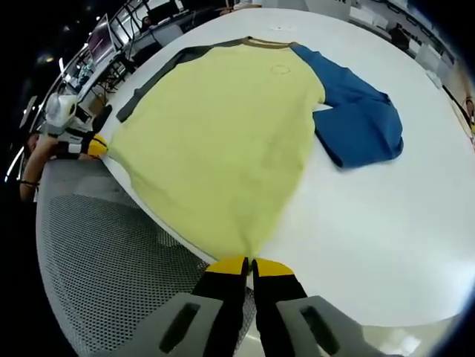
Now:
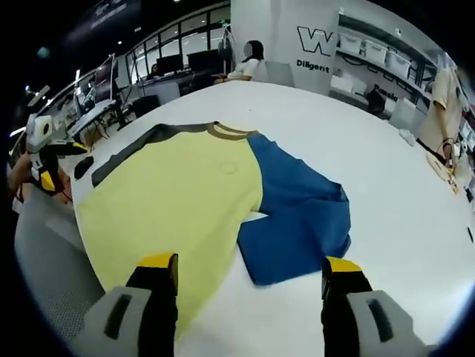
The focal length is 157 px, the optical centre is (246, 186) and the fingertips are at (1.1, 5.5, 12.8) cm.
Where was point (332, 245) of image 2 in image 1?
[391, 139]
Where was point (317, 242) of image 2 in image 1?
[382, 135]
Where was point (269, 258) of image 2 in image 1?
[347, 143]
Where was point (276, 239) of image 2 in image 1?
[348, 127]
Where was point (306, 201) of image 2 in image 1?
[362, 99]
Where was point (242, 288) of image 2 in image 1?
[327, 173]
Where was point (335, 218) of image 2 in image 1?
[388, 117]
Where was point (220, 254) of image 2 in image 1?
[301, 140]
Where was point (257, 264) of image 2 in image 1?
[339, 147]
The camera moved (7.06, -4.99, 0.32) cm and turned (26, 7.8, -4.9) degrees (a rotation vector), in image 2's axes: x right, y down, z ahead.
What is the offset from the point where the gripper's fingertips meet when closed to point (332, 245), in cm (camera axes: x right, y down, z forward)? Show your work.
In image 1: (391, 139)
Lens distortion: too large to triangulate
Estimated depth ≈ 16.8 cm
Right of the camera ≈ 10.9 cm
Down from the camera ≈ 7.6 cm
From the fingertips = (right, down, depth) − fingertips = (10.9, 7.6, 16.8) − (1.1, 5.5, 12.8) = (9.8, 2.1, 4.0) cm
Would the fingertips close on that exact spot? no
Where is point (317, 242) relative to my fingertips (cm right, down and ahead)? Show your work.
In image 1: (382, 135)
Lens distortion: too large to triangulate
Estimated depth ≈ 17.3 cm
Right of the camera ≈ 8.9 cm
Down from the camera ≈ 7.1 cm
From the fingertips = (right, down, depth) − fingertips = (8.9, 7.1, 17.3) − (1.1, 5.5, 12.8) = (7.8, 1.6, 4.5) cm
Would the fingertips close on that exact spot? no
